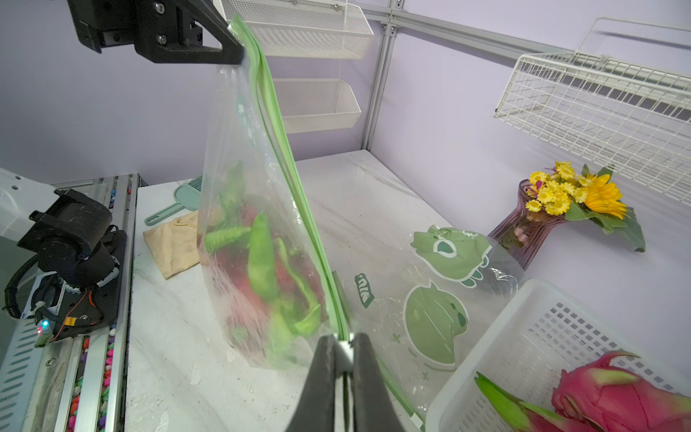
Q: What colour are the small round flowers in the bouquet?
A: Yellow
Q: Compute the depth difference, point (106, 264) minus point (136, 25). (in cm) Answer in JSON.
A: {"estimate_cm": 21.7}
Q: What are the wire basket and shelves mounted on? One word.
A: Wall
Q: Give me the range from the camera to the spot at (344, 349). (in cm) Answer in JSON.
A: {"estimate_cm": 8.6}
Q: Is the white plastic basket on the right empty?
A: No
